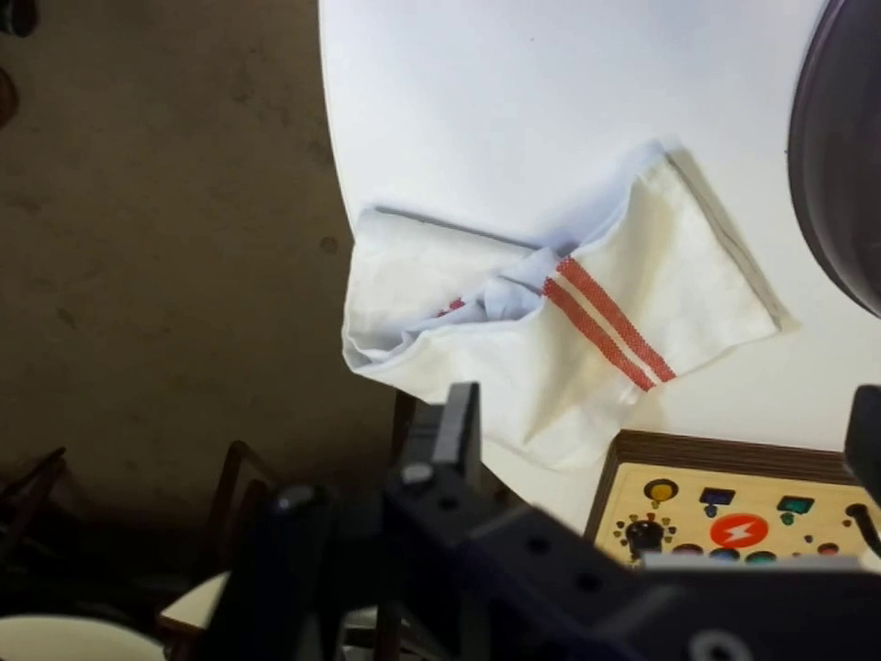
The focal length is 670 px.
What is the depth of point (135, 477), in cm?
169.2
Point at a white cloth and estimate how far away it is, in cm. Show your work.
Pixel: (568, 322)
Edge pixels: (349, 365), (747, 281)
Size in pixels = √((747 - 349)² + (365 - 281)²) = 407 px
Real size ≈ 22.4 cm
Distance = focal length · real size / size in pixels = 670 · 22.4 / 407 = 36.9 cm
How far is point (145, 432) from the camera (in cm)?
158.2
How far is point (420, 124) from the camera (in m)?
0.318
